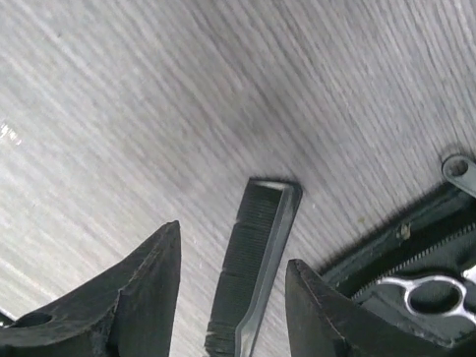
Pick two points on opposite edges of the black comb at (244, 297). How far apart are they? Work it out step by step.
Physical size: about 2.3 cm
Opposite edges: (216, 289), (266, 303)
Apparent size = sqrt((266 - 216)^2 + (303 - 289)^2) = 52 px
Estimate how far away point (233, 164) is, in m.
0.15
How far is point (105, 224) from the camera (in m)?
0.17
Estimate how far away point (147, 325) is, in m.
0.10
